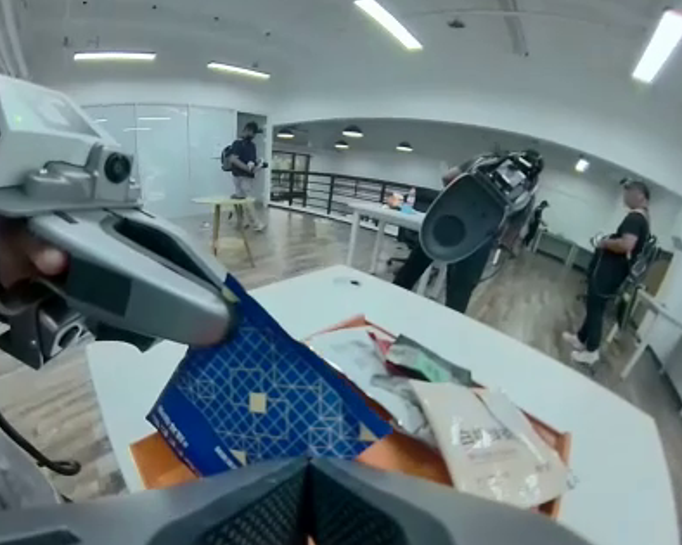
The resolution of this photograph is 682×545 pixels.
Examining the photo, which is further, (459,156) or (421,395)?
(459,156)

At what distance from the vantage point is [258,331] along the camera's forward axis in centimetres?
10.9

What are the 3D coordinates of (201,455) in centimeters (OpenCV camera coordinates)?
(-7.3, 9.4, 10.4)

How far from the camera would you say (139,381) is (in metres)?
0.236

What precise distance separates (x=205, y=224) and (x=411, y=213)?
3374 millimetres

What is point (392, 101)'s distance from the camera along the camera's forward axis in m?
4.267

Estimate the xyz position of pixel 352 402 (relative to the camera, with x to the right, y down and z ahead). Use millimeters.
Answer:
(6, 60, 113)

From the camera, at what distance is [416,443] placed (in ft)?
0.505

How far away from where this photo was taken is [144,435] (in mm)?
175

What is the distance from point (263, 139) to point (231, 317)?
6.679 m

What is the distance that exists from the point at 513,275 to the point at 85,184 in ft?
15.999

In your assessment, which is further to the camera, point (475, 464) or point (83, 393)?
point (83, 393)

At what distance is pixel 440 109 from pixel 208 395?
16.082ft

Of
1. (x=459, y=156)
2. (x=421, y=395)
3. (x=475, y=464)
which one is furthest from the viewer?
(x=459, y=156)

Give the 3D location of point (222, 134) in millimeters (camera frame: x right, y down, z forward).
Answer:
(-2368, -2987, 5022)

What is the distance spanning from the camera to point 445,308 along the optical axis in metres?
0.547

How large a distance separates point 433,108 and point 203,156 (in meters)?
4.245

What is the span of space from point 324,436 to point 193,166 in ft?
19.117

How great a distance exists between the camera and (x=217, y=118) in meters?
4.848

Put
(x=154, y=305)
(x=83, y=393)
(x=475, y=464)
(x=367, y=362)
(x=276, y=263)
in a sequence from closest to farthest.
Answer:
(x=154, y=305) → (x=475, y=464) → (x=367, y=362) → (x=83, y=393) → (x=276, y=263)

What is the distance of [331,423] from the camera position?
0.361 feet

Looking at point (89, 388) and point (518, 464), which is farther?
point (89, 388)

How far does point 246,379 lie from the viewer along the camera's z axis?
10.4 cm
